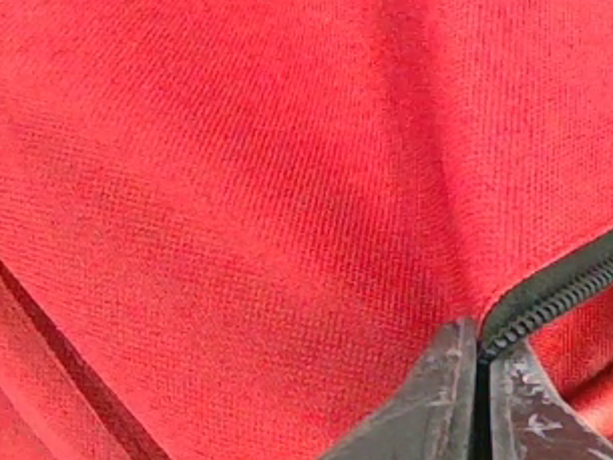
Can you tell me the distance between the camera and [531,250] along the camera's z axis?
177 mm

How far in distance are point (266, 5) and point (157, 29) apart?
0.027 meters

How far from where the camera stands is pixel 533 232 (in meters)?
0.179

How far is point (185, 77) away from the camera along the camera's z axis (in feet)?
0.710

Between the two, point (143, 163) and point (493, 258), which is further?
point (143, 163)

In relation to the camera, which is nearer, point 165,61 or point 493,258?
point 493,258

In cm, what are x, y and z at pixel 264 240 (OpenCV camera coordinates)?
(-0.9, 0.2, 20.5)

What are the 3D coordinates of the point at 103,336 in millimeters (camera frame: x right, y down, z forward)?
(-43, 24, 204)

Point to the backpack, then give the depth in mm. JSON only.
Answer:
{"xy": [308, 87], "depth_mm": 214}

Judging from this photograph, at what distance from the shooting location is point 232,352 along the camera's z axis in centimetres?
20.3

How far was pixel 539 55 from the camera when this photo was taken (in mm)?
189

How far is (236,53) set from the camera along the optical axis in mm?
219

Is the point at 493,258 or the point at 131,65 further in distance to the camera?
the point at 131,65

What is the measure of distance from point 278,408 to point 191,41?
91 mm

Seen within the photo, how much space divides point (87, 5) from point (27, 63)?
0.021m

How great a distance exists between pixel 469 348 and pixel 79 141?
119mm

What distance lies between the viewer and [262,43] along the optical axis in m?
0.220

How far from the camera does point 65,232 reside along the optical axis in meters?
0.209
